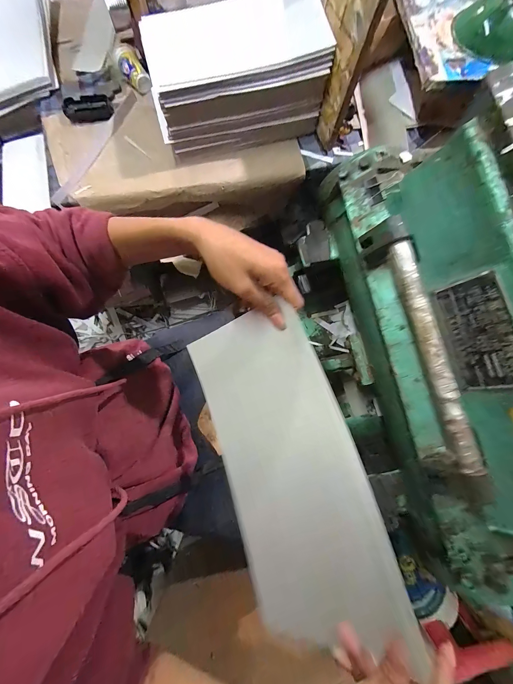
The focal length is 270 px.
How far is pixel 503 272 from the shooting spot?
412 mm

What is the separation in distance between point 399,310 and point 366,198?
8.64 inches

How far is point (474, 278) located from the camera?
44.3 cm

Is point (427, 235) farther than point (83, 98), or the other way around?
point (83, 98)

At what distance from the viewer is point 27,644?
19.7 centimetres

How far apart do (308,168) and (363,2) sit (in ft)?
0.896

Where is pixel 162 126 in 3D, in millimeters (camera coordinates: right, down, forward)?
(-207, -474, 574)

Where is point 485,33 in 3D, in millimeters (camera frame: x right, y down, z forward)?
(488, -661, 578)

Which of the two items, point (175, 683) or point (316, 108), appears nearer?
point (175, 683)

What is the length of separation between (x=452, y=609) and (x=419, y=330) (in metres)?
1.031

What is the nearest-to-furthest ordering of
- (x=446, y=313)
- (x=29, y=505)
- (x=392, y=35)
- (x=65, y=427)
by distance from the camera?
(x=29, y=505) < (x=65, y=427) < (x=446, y=313) < (x=392, y=35)

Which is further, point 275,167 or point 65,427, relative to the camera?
point 275,167

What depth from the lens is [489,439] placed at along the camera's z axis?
468 millimetres

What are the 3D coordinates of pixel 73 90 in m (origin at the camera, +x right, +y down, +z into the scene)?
(-0.469, -0.644, 0.658)

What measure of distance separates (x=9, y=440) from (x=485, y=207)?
2.091ft

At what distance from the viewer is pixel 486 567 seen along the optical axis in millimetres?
432

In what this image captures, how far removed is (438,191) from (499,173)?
0.270ft

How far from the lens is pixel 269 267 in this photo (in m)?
0.276

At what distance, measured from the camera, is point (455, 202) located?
455 millimetres

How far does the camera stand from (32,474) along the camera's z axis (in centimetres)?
21.2

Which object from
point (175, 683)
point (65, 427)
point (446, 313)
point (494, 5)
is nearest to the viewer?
point (65, 427)

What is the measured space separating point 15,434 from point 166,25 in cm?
81.3

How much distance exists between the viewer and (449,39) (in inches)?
23.73
